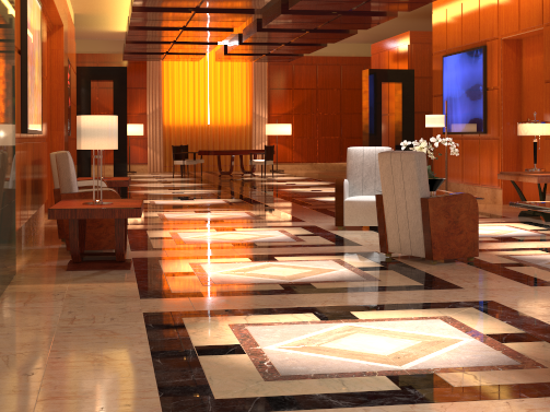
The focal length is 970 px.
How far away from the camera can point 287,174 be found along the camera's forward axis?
93.6 feet

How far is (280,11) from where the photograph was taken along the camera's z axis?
17.2 m

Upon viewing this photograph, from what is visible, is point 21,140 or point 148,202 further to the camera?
point 148,202

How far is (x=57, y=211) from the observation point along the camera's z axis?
24.9 feet

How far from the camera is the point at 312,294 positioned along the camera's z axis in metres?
6.73

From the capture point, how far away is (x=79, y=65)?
30.1m

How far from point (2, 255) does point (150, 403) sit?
3157mm

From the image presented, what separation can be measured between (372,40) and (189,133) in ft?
21.6

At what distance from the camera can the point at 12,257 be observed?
7500mm

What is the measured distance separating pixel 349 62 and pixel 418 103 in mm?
9825

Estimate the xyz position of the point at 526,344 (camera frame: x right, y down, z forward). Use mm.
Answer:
(1309, 719, 5095)

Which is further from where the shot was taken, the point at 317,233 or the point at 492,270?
the point at 317,233

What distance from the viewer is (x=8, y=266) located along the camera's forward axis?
718 cm

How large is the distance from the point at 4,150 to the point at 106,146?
1123mm

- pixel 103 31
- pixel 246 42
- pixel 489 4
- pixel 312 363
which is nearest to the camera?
pixel 312 363

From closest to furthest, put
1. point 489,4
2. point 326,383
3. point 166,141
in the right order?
1. point 326,383
2. point 489,4
3. point 166,141

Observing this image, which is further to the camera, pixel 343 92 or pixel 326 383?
pixel 343 92

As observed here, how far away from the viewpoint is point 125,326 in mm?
5639

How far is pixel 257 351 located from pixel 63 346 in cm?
101

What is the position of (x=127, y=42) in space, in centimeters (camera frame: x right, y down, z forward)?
(-344, -382, 2237)

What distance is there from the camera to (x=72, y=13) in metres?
23.1

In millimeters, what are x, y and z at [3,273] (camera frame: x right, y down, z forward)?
(-1911, 474, 6880)

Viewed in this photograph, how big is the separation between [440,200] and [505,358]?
11.5 feet
